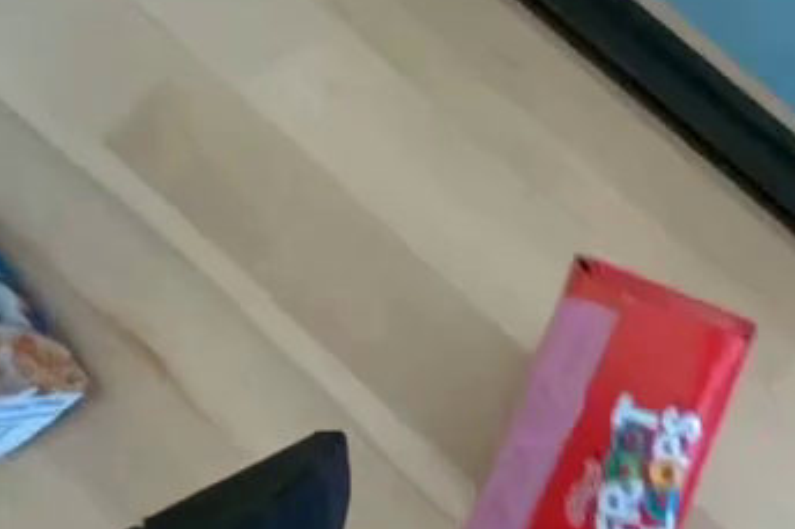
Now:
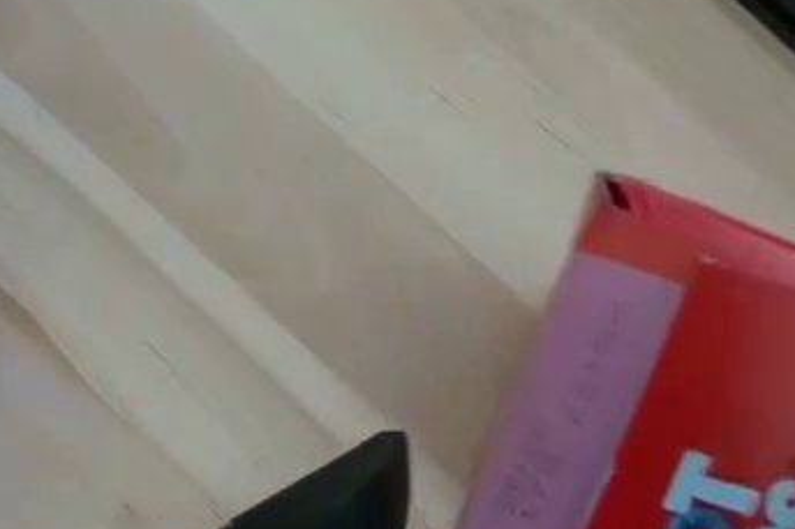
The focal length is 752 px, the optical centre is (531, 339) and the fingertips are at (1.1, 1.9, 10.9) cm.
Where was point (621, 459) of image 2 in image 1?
[587, 401]
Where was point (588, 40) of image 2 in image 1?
[575, 165]
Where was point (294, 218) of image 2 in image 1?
[353, 286]
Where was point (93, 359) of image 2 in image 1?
[203, 388]
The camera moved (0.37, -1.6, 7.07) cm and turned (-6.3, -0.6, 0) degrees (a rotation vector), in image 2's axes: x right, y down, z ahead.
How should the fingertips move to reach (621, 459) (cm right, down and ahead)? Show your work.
Same point in image 1: (587, 401)
Lens distortion: small
Without the rotation = (587, 401) rotated by (6.3, 0.6, 0) degrees = (595, 318)
Disparity in y = 318 - 459 = -141 px
Pixels from centre = 318 - 339 = -21 px
Depth = (focal length * move down - pixels from centre * move ahead) / disparity = (752 * (-1.6) - (-21) * 7.07) / (-141) = (-1203.2 - (-148.47)) / (-141) = -1054.73 / (-141) = 7.5 cm
Right of the camera = (x - centre x) * depth / focal length = (621 - 531) * 7.5 / 752 = 0.9 cm
Down from the camera = (y - centre y) * depth / focal length = (459 - 339) * 7.5 / 752 = 1.2 cm
Offset = (right, down, depth) - fingertips = (0.9, 1.2, 7.5) - (1.1, 1.9, 10.9) = (-0.2, -0.7, -3.4) cm
Is that point where the fingertips would close? no
